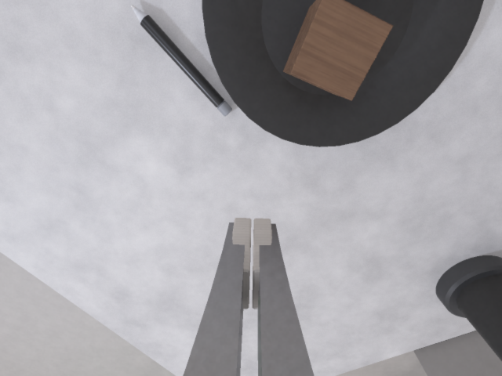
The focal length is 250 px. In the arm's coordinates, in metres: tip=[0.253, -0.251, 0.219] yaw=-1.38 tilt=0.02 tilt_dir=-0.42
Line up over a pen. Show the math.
Pen: at (182, 61)
Spot straight below the gripper: (252, 136)
Offset right in the picture ~ -0.057 m
Offset up in the picture ~ 0.062 m
Picture right, in the arm's axes = (cos(yaw), sin(yaw)) = (cos(-1.38), sin(-1.38)) = (0.190, -0.982)
Picture up, in the arm's axes = (-sin(yaw), cos(yaw)) = (0.982, 0.190)
Move = offset right * picture right + offset up * picture up = -0.057 * (0.190, -0.982) + 0.062 * (0.982, 0.190) = (0.050, 0.068) m
New position = tip + move = (0.253, -0.251) + (0.050, 0.068) = (0.303, -0.183) m
Distance to move = sqrt(0.050**2 + 0.068**2) = 0.084 m
Lined up before the move (within 0.02 m)? 0.084 >= 0.02, so no
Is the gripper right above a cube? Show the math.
Cube: at (336, 46)
Spot straight below the gripper: (252, 136)
Offset right in the picture ~ 0.051 m
Offset up in the picture ~ 0.072 m
Picture right, in the arm's axes = (cos(yaw), sin(yaw)) = (cos(-1.38), sin(-1.38)) = (0.190, -0.982)
Picture up, in the arm's axes = (-sin(yaw), cos(yaw)) = (0.982, 0.190)
Move = offset right * picture right + offset up * picture up = 0.051 * (0.190, -0.982) + 0.072 * (0.982, 0.190) = (0.080, -0.036) m
New position = tip + move = (0.253, -0.251) + (0.080, -0.036) = (0.333, -0.287) m
Distance to move = sqrt(0.080**2 + (-0.036)**2) = 0.088 m
Lined up (within 0.02 m)? 0.088 >= 0.02, so no
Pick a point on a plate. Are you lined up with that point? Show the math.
Plate: at (315, 113)
Spot straight below the gripper: (252, 136)
Offset right in the picture ~ 0.054 m
Offset up in the picture ~ 0.024 m
Picture right, in the arm's axes = (cos(yaw), sin(yaw)) = (cos(-1.38), sin(-1.38)) = (0.190, -0.982)
Picture up, in the arm's axes = (-sin(yaw), cos(yaw)) = (0.982, 0.190)
Move = offset right * picture right + offset up * picture up = 0.054 * (0.190, -0.982) + 0.024 * (0.982, 0.190) = (0.034, -0.048) m
New position = tip + move = (0.253, -0.251) + (0.034, -0.048) = (0.287, -0.299) m
Distance to move = sqrt(0.034**2 + (-0.048)**2) = 0.059 m
Lined up (within 0.02 m)? 0.059 >= 0.02, so no
